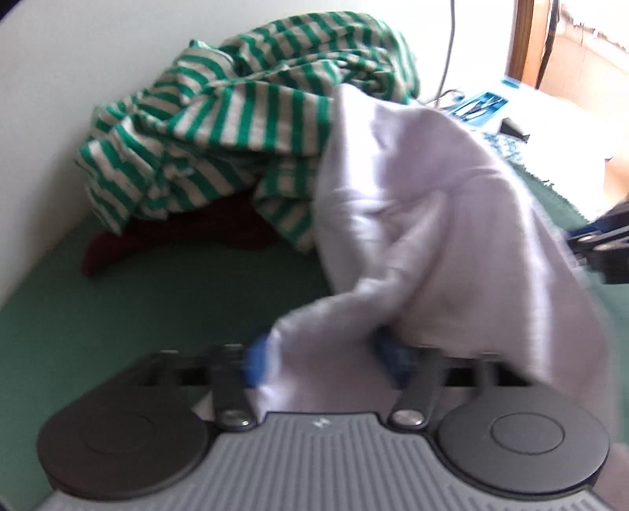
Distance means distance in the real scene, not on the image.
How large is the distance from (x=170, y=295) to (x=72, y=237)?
0.213 metres

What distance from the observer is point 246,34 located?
0.222 m

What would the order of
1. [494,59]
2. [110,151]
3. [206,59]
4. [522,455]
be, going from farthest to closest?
[494,59] → [206,59] → [110,151] → [522,455]

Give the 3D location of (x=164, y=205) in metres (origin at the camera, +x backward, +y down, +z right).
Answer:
(-0.195, -0.044, -0.117)

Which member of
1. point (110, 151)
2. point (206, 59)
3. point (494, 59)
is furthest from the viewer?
point (494, 59)

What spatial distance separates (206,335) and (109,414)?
0.133 metres

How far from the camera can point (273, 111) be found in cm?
18.2

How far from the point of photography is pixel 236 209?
20.5cm

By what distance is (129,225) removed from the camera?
0.219 metres

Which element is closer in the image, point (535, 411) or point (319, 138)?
point (535, 411)

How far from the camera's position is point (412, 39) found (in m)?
0.426

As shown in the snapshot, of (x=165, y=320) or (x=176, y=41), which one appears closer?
(x=165, y=320)

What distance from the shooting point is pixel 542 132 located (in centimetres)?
48.6

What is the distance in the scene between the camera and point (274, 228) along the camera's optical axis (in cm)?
21.3

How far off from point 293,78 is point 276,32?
92mm

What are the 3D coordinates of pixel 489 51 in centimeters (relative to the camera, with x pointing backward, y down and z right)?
(-58.7, -63.7, 51.1)

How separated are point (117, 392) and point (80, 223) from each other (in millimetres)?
347

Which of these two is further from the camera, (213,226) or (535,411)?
(213,226)

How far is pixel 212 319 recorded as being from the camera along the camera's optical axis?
188mm

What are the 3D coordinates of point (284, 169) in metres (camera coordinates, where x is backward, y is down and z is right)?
(-0.187, -0.063, -0.024)

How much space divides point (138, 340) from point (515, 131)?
66.6 cm

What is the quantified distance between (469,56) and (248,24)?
2.039ft

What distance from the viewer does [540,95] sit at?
60.4 cm
